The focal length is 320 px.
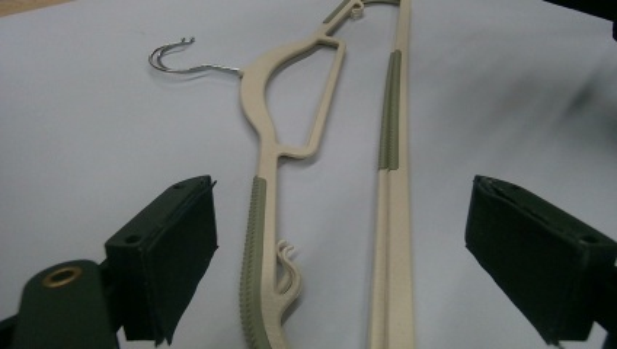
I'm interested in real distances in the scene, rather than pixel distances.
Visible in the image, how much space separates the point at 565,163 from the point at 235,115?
0.231m

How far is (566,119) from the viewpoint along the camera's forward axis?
9.72 inches

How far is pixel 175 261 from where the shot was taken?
72mm

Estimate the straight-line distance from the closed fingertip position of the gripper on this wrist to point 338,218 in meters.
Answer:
0.063

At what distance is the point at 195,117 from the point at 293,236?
0.114 metres

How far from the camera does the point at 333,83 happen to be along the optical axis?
253 mm

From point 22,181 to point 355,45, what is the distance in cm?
27.1

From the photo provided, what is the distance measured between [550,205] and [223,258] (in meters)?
0.131

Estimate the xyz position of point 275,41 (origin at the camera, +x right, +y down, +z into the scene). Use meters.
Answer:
(-0.029, -0.124, 0.293)

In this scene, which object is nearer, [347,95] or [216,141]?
[216,141]

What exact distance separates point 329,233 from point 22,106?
22.2cm

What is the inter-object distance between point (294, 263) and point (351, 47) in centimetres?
22.3

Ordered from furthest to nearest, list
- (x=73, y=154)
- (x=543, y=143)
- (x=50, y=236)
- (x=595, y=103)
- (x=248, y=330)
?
(x=595, y=103) > (x=543, y=143) > (x=73, y=154) > (x=50, y=236) > (x=248, y=330)

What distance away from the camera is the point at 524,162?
0.698 ft

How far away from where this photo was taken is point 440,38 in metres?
0.321

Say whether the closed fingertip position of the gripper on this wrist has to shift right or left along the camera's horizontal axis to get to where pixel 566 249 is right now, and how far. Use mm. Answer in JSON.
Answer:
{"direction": "right", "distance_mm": 42}

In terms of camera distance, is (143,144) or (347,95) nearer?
(143,144)

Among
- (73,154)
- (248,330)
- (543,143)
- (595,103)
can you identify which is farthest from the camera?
(595,103)

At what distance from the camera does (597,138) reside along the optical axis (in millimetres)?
234

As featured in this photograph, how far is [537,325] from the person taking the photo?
0.071 m

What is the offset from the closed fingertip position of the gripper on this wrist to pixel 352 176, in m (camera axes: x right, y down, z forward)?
(0.017, -0.005, 0.081)

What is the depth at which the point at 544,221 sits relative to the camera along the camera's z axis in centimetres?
6.9

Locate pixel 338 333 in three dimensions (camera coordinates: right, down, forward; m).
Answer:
(0.013, 0.069, 0.135)

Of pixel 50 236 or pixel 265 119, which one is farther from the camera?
pixel 265 119

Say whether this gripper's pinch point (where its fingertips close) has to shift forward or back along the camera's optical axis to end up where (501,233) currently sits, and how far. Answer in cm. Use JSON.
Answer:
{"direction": "back", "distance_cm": 3.2}

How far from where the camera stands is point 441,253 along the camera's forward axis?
0.163 m

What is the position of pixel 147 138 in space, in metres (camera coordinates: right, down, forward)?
(-0.102, -0.022, 0.201)
